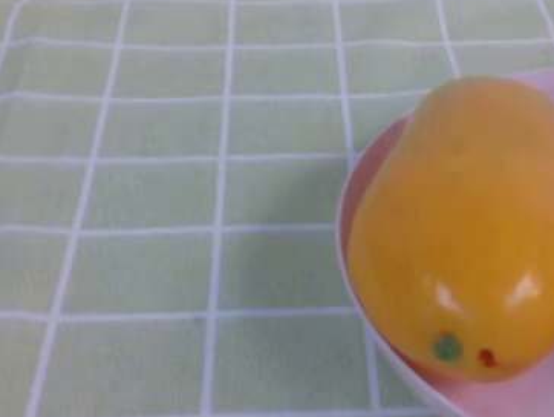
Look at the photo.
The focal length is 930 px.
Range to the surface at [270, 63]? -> 0.40 m
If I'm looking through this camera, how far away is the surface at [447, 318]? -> 0.22 m
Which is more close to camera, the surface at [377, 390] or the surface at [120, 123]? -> the surface at [377, 390]
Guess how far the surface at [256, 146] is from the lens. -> 0.35 m
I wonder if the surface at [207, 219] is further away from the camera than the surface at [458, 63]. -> no
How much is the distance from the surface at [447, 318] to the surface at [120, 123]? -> 0.19 m
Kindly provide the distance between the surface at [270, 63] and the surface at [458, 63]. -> 0.08 m
